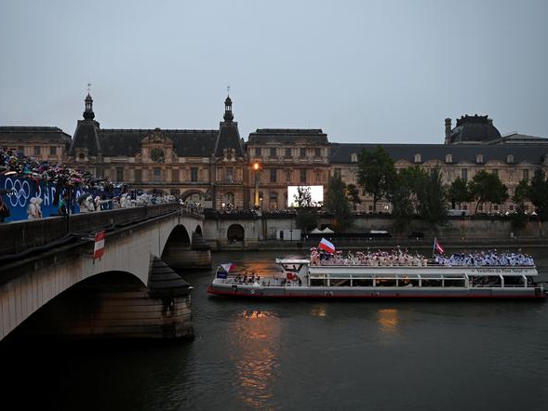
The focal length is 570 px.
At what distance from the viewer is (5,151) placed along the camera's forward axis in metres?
33.4

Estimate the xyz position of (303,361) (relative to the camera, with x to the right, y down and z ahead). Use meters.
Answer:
(1.53, 8.02, 29.50)

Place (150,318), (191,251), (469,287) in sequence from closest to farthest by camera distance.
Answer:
(150,318) < (469,287) < (191,251)

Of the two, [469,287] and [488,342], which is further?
[469,287]

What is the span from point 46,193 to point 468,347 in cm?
2387

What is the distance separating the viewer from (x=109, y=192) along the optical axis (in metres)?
39.6

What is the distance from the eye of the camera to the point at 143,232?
3053cm

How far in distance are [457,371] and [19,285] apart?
22.1 meters

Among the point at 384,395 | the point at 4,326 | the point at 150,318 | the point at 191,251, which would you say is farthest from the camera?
the point at 191,251

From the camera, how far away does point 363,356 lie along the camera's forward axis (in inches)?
1193

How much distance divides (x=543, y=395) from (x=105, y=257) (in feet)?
64.4

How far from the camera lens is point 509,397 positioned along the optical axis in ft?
81.9

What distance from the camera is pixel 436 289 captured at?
46879 mm

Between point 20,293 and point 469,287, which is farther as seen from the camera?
point 469,287

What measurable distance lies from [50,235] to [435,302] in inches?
1440

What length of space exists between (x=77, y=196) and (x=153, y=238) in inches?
304

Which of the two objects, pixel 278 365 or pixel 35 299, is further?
pixel 278 365

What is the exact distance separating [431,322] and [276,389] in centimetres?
1719

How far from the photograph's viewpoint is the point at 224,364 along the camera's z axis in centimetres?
2856

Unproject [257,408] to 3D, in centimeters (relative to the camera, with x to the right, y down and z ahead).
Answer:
(-68, 830, 2339)

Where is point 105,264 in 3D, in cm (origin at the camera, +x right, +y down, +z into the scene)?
(-648, 227, 2198)

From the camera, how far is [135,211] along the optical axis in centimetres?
2993

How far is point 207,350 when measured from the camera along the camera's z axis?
30.8m
